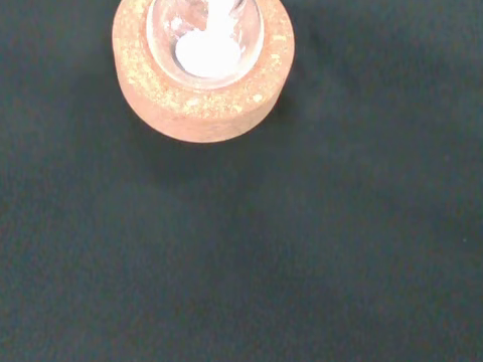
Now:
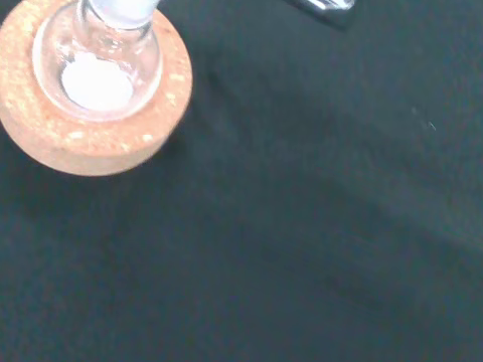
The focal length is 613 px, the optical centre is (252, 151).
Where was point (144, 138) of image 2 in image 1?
[255, 98]
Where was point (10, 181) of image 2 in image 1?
[140, 154]
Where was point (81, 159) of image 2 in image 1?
[199, 126]
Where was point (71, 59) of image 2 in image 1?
[180, 34]
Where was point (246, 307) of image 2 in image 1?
[373, 255]
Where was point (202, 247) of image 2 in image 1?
[323, 201]
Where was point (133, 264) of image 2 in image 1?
[259, 222]
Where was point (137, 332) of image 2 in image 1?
[271, 284]
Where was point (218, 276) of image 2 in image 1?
[343, 227]
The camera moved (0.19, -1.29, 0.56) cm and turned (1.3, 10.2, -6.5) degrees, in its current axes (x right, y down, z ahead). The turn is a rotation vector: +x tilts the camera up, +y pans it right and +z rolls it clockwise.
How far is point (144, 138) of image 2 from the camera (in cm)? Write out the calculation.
Same point in image 1: (255, 98)
Lens distortion: small
Without the rotation = (255, 98) rotated by (-1.3, -10.2, 6.5) degrees = (150, 106)
Disparity in y = 106 - 138 = -32 px
Pixels from centre = 106 - 151 = -45 px
Depth = (focal length * move down - pixels from centre * move ahead) / disparity = (613 * (-1.29) - (-45) * 0.56) / (-32) = (-790.77 - (-25.2)) / (-32) = -765.57 / (-32) = 23.9 cm
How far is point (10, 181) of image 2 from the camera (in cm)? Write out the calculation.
Same point in image 1: (140, 154)
Lens distortion: small
Without the rotation = (140, 154) rotated by (-1.3, -10.2, 6.5) degrees = (22, 149)
Disparity in y = 149 - 181 = -32 px
Pixels from centre = 149 - 151 = -2 px
Depth = (focal length * move down - pixels from centre * move ahead) / disparity = (613 * (-1.29) - (-2) * 0.56) / (-32) = (-790.77 - (-1.12)) / (-32) = -789.65 / (-32) = 24.7 cm
